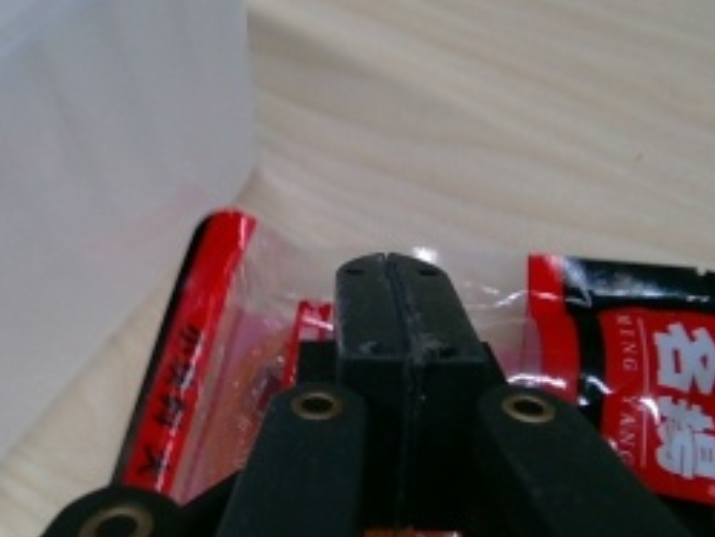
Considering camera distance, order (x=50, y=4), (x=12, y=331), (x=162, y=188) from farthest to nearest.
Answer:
(x=162, y=188) → (x=12, y=331) → (x=50, y=4)

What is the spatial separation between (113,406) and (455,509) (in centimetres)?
10.3

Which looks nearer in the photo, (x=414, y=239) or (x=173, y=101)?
(x=173, y=101)

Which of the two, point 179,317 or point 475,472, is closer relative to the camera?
point 475,472

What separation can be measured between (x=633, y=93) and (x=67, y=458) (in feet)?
0.645

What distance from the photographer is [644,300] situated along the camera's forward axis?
5.92 inches

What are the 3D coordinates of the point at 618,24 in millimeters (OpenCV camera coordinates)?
(91, -86, 222)

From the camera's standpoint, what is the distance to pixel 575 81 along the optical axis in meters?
0.208

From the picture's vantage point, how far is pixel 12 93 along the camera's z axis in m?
0.090

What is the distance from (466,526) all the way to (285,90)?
0.531 ft

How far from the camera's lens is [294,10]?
22.7cm

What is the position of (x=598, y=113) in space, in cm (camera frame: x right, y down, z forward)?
(7.6, -4.9, 20.0)

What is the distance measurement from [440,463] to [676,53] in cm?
19.4

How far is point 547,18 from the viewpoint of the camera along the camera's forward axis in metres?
0.224

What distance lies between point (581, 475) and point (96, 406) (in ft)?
0.413

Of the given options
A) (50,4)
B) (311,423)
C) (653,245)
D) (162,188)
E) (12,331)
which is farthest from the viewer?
(653,245)

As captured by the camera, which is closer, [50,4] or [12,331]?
[50,4]

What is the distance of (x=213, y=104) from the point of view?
0.463ft

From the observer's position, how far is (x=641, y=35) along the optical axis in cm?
21.9

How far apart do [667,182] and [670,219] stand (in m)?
0.013

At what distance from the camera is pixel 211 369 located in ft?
0.415

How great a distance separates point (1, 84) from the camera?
0.087m

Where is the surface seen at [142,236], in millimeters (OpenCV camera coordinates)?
(-51, -7, 145)
